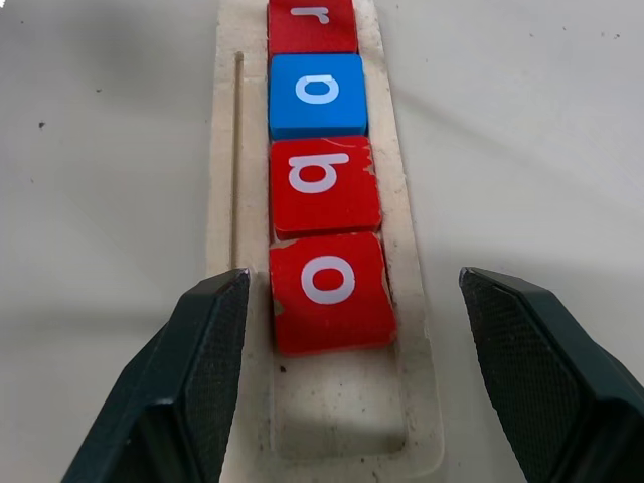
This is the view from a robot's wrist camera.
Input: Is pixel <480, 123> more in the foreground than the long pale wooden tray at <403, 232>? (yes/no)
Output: No
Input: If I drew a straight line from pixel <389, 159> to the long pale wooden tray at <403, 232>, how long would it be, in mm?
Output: Roughly 26 millimetres.
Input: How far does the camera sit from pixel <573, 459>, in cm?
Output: I'd say 6.3 centimetres.
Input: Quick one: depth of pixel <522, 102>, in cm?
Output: Around 14.5 centimetres.
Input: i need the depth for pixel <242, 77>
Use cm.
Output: Depth: 14.1 centimetres.
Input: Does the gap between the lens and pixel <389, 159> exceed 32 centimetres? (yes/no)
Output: No
